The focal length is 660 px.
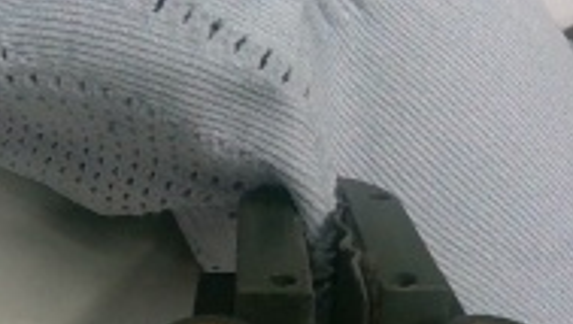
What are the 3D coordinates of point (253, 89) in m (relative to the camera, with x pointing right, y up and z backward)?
(-0.005, 0.010, -0.096)

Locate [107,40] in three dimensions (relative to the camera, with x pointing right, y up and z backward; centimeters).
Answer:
(-2.6, 1.7, -9.4)

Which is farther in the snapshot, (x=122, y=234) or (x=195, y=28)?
(x=122, y=234)

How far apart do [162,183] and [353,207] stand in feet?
0.112

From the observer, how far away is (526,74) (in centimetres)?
12.7

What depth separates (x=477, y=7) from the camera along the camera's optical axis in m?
0.127

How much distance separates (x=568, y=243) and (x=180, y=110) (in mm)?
72

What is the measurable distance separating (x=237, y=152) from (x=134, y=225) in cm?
6.5

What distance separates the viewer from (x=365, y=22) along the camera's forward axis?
0.383 feet

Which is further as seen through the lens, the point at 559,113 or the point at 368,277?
the point at 559,113

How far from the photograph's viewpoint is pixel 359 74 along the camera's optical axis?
115mm

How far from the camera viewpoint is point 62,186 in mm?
125

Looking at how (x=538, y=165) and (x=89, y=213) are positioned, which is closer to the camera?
(x=538, y=165)

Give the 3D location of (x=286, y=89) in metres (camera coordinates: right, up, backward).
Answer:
(0.000, 0.010, -0.096)

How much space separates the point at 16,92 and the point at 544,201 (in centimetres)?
9.0

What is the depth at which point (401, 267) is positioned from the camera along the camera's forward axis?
0.081 meters

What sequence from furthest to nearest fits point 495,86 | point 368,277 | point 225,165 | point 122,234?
point 122,234, point 495,86, point 225,165, point 368,277

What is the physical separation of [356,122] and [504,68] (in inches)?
1.25

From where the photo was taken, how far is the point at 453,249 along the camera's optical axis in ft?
0.366

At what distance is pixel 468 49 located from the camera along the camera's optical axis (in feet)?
0.398

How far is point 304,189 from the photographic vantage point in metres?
0.098

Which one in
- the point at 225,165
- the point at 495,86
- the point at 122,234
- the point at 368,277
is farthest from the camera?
the point at 122,234
